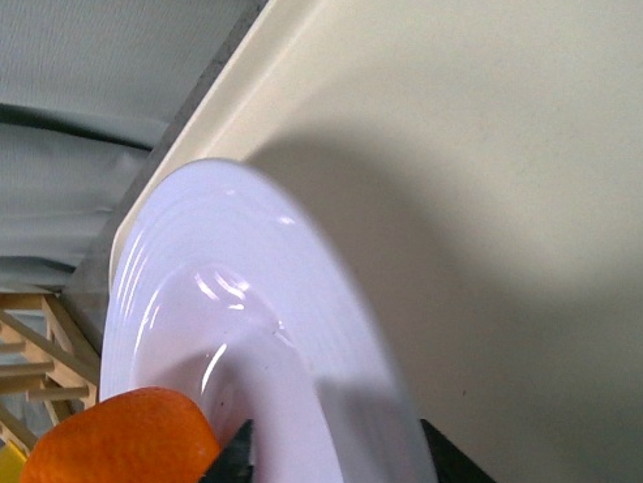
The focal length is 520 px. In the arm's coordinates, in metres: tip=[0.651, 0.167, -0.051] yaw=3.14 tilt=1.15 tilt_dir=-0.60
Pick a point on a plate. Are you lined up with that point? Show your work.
Plate: pixel (238, 310)
Where the gripper would land, going straight down: (334, 431)
Offset right in the image ~ -0.081 m
Offset up in the image ~ 0.025 m
Image right, in the arm's axes = (cos(yaw), sin(yaw)) = (cos(3.14), sin(3.14)) = (-1.000, 0.002)
Image up, in the arm's axes = (-sin(yaw), cos(yaw)) = (-0.002, -1.000)
Move = offset right * image right + offset up * image up = -0.081 * (-1.000, 0.002) + 0.025 * (-0.002, -1.000) = (0.081, -0.025) m
Target = tip + move = (0.651, 0.167) + (0.081, -0.025) = (0.732, 0.142) m
Distance to move = sqrt(0.081**2 + (-0.025)**2) = 0.085 m
Lined up (within 0.02 m)? 0.085 >= 0.02, so no
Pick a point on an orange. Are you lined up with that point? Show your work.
Orange: pixel (107, 475)
Where the gripper would land, going straight down: (334, 431)
Offset right in the image ~ -0.075 m
Offset up in the image ~ -0.025 m
Image right, in the arm's axes = (cos(yaw), sin(yaw)) = (cos(3.14), sin(3.14)) = (-1.000, 0.002)
Image up, in the arm's axes = (-sin(yaw), cos(yaw)) = (-0.002, -1.000)
Move = offset right * image right + offset up * image up = -0.075 * (-1.000, 0.002) + (-0.025) * (-0.002, -1.000) = (0.075, 0.025) m
Target = tip + move = (0.651, 0.167) + (0.075, 0.025) = (0.726, 0.192) m
Distance to move = sqrt(0.075**2 + 0.025**2) = 0.079 m
Lined up (within 0.02 m)? 0.079 >= 0.02, so no
